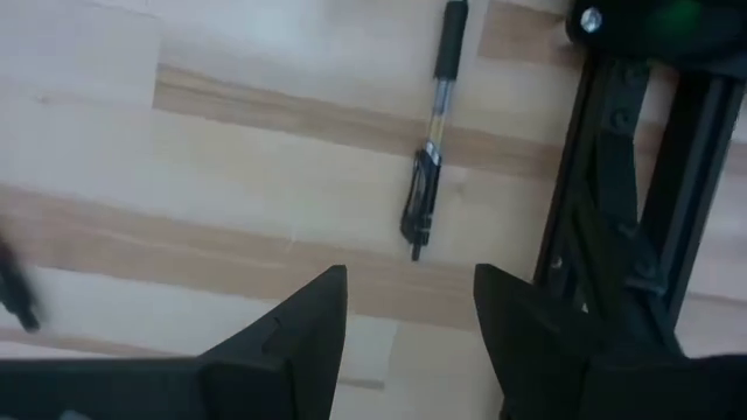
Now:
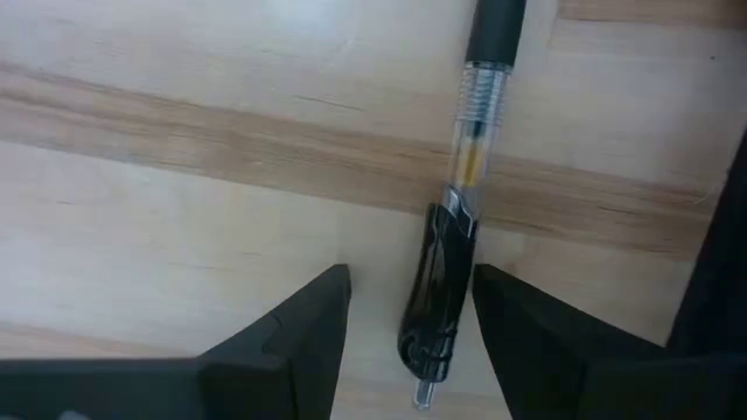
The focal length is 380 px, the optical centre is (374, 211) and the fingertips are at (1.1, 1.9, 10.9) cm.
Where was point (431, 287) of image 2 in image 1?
[417, 195]
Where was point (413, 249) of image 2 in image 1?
[407, 174]
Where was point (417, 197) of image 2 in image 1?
[407, 147]
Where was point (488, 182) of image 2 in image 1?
[446, 140]
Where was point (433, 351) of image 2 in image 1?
[420, 228]
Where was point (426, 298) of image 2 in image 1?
[415, 201]
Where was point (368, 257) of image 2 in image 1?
[381, 179]
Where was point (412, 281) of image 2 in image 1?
[408, 192]
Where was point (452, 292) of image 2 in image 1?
[430, 197]
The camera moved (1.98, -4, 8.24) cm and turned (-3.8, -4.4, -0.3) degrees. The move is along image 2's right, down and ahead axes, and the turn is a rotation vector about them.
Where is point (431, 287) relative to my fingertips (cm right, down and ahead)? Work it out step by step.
Same point in image 1: (417, 195)
Lens distortion: small
Corrected for the turn = (417, 195) rotated by (3.8, 4.4, 0.3) degrees = (447, 170)
Parallax in y = 170 - 287 = -117 px
Pixels from centre = 170 - 211 = -41 px
Depth = (focal length * move down - pixels from centre * move ahead) / parallax = (380 * (-4) - (-41) * 8.24) / (-117) = (-1520 - (-337.84)) / (-117) = -1182.16 / (-117) = 10.1 cm
Right of the camera = (x - centre x) * depth / focal length = (431 - 374) * 10.1 / 380 = 1.5 cm
Down from the camera = (y - centre y) * depth / focal length = (287 - 211) * 10.1 / 380 = 2.0 cm
Offset = (right, down, depth) - fingertips = (1.5, 2.0, 10.1) - (1.1, 1.9, 10.9) = (0.4, 0.1, -0.8) cm
Between the fingers? yes
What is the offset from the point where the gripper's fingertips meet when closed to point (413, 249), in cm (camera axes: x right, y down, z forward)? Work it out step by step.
Same point in image 1: (407, 174)
Lens distortion: small
Corrected for the turn = (407, 174) rotated by (3.8, 4.4, 0.3) degrees = (437, 148)
Parallax in y = 148 - 249 = -101 px
Pixels from centre = 148 - 211 = -63 px
Depth = (focal length * move down - pixels from centre * move ahead) / parallax = (380 * (-4) - (-63) * 8.24) / (-101) = (-1520 - (-519.12)) / (-101) = -1000.88 / (-101) = 9.9 cm
Right of the camera = (x - centre x) * depth / focal length = (413 - 374) * 9.9 / 380 = 1.0 cm
Down from the camera = (y - centre y) * depth / focal length = (249 - 211) * 9.9 / 380 = 1.0 cm
Offset = (right, down, depth) - fingertips = (1.0, 1.0, 9.9) - (1.1, 1.9, 10.9) = (-0.1, -0.9, -1.0) cm
Between the fingers? maybe
